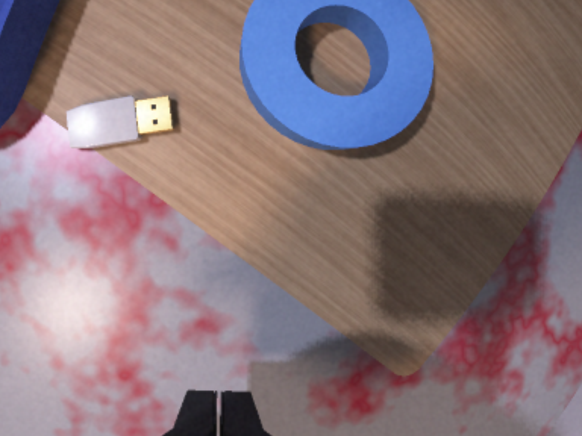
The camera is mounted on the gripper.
Based on the hand-eye camera, up or down to aim at the USB stick @ 117,121? Answer: Up
Which way is the USB stick @ 117,121 from the gripper, left or right? Answer: Left
Euclidean distance, fingertips → the roll of tape @ 356,12 in m? No need to be exact. Answer: About 0.14 metres
How far ahead along the tool axis is the USB stick @ 117,121 from the TCP in m? No need to be exact. Answer: About 0.04 metres
How far are the gripper fingertips from pixel 316,294 in m? No need to be exact. Answer: About 0.06 metres
how far should the hand go to the side and up or down to be in front of pixel 276,77
Report lengths in m. No need to be exact. Answer: Right: 0.02 metres, up: 0.10 metres
